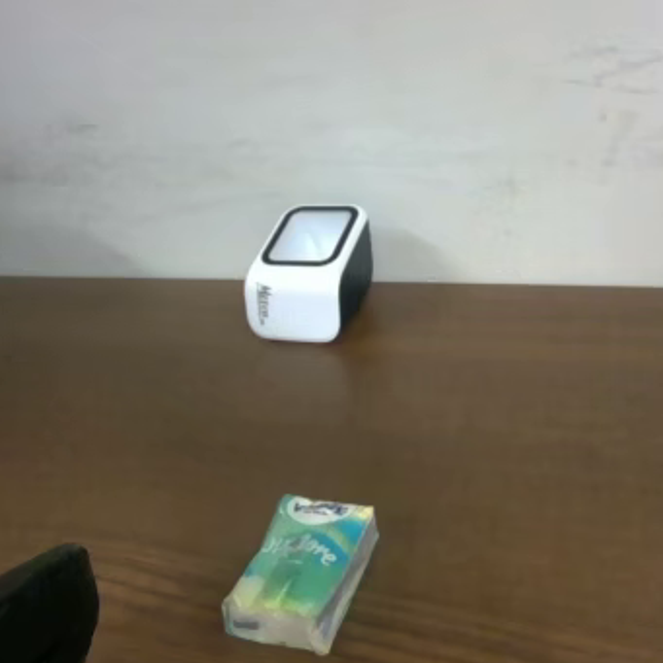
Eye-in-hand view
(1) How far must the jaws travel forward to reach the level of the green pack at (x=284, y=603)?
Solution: 13.3 centimeters.
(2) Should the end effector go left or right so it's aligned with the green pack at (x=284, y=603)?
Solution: Left.
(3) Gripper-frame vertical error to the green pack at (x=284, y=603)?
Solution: 14.6 centimeters down.
